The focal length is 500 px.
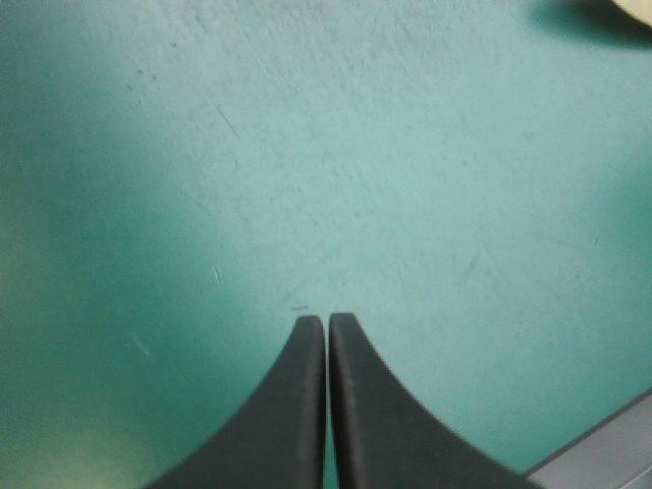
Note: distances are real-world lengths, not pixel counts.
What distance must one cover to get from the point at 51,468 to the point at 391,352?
0.180m

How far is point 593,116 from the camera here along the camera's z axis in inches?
12.74

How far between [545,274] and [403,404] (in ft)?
0.787

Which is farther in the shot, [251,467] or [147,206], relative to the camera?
[147,206]

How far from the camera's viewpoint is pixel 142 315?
27.7 cm

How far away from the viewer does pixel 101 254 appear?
28.8 cm

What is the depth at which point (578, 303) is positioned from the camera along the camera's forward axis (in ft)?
0.932

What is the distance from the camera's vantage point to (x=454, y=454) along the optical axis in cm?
6.4

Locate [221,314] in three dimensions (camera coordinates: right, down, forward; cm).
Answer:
(-5.5, 5.2, 27.9)

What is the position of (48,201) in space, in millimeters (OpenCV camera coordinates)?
(-160, -11, 298)

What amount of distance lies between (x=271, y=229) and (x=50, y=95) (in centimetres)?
16.7

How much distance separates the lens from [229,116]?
0.320 meters

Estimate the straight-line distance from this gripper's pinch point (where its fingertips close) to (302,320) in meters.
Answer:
0.012

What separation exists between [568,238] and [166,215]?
9.28 inches

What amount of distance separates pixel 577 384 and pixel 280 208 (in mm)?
188

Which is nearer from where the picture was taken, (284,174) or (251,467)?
(251,467)

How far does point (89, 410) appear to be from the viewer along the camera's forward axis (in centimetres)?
26.1

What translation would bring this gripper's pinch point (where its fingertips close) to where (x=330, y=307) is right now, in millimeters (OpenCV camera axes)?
(3, 18, 161)

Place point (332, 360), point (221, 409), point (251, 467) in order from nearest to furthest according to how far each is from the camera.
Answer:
point (251, 467) → point (332, 360) → point (221, 409)

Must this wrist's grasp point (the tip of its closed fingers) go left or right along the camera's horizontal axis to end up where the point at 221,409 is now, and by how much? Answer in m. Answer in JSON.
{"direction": "left", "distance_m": 0.053}

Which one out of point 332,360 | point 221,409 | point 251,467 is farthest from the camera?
point 221,409

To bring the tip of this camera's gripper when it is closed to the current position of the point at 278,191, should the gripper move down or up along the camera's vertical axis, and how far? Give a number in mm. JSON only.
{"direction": "up", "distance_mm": 49}

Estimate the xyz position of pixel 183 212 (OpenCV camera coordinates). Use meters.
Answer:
(-0.081, -0.004, 0.298)

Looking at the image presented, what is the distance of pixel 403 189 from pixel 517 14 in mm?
156

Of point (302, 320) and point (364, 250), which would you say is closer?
point (302, 320)

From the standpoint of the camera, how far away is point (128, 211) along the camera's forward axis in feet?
0.975

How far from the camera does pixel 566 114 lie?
1.063 feet
